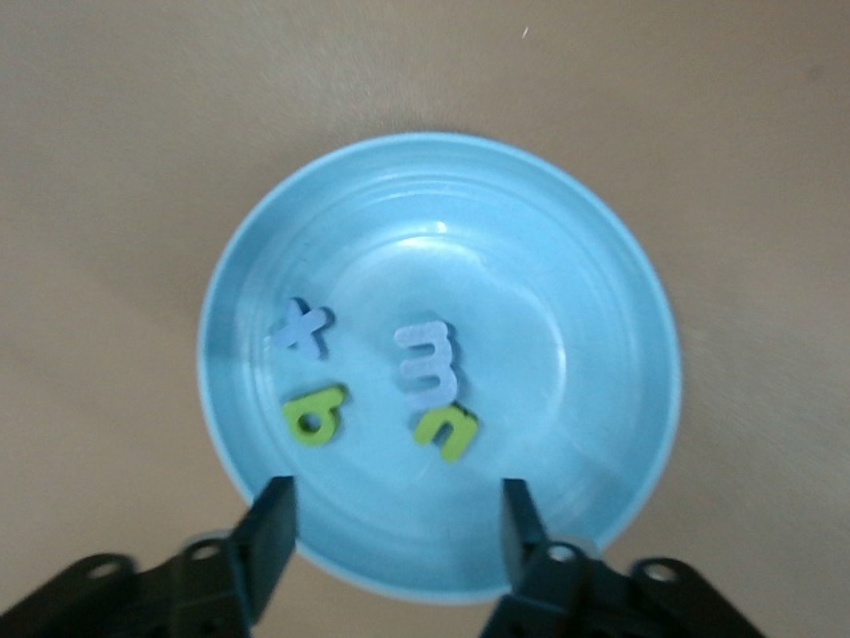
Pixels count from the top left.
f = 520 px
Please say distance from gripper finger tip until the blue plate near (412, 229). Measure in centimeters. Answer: roughly 11.8 centimeters
